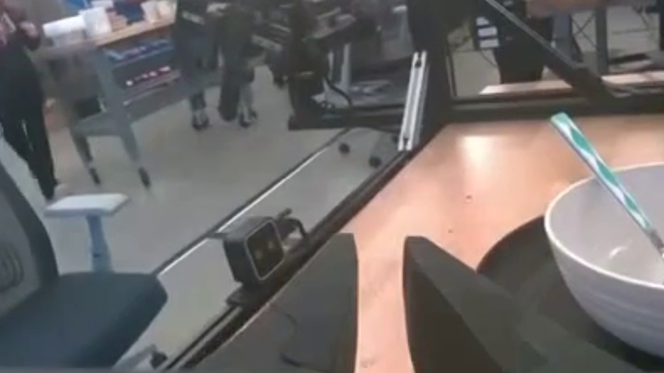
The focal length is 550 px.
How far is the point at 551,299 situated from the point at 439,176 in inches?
11.72

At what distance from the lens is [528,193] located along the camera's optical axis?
0.55 metres

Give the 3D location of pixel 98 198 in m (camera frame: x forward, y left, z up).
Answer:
(1.514, 0.651, -0.033)

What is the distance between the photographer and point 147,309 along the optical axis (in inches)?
56.48

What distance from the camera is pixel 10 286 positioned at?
1.41 m

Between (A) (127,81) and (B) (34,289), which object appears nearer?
(B) (34,289)

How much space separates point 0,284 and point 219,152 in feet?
9.28

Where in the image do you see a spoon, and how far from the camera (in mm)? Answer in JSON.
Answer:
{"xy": [602, 176], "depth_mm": 352}

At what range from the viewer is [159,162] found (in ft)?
13.93

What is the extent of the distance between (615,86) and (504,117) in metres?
0.14

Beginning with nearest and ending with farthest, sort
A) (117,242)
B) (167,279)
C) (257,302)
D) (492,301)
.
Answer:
(492,301)
(257,302)
(167,279)
(117,242)

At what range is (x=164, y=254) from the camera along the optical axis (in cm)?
260.6

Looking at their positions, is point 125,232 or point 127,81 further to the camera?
point 127,81

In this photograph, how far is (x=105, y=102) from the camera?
3.75m

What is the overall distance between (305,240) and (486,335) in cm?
48.7

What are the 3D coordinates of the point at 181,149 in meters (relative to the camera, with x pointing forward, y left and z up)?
(4.462, 1.235, 0.304)

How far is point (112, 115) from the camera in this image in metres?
3.78

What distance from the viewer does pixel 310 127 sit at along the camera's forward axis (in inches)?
37.17
